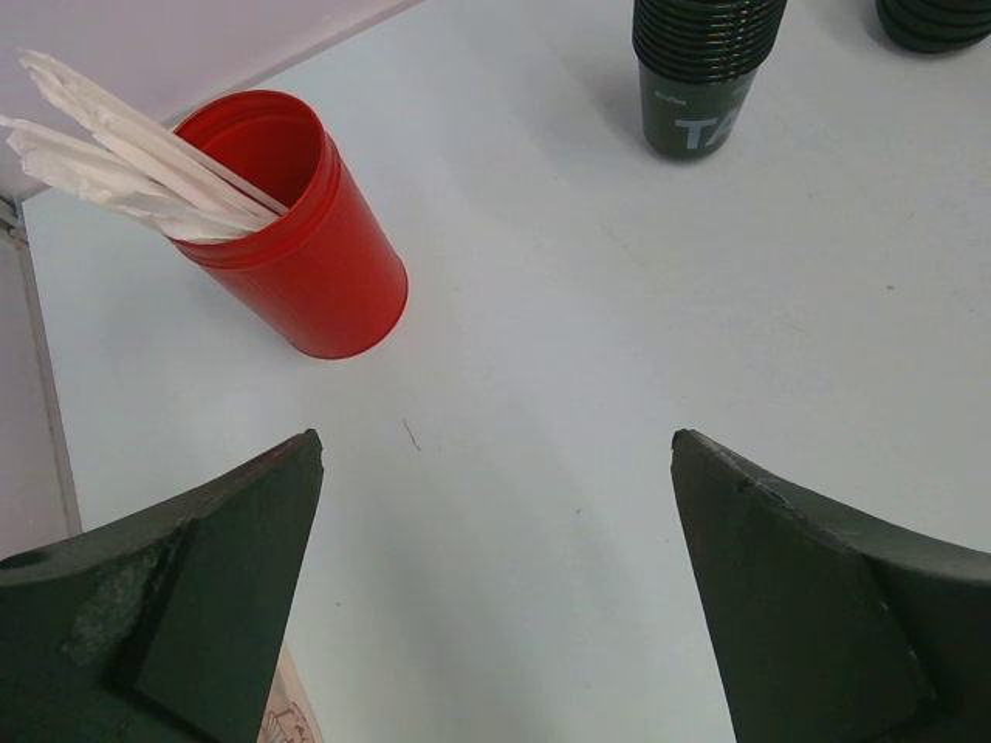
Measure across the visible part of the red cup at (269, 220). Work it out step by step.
True size: about 17.9 cm
Edge pixels: (205, 107), (346, 356)
Apparent size = sqrt((346 - 205)^2 + (356 - 107)^2) = 286 px
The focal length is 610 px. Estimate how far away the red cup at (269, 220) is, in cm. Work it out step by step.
Depth = focal length * true size / apparent size = 610 * 17.9 / 286 = 38.2 cm
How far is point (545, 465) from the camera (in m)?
0.400
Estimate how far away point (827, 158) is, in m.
0.447
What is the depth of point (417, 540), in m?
0.396
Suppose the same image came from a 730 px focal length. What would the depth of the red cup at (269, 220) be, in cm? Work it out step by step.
Depth = focal length * true size / apparent size = 730 * 17.9 / 286 = 45.7 cm
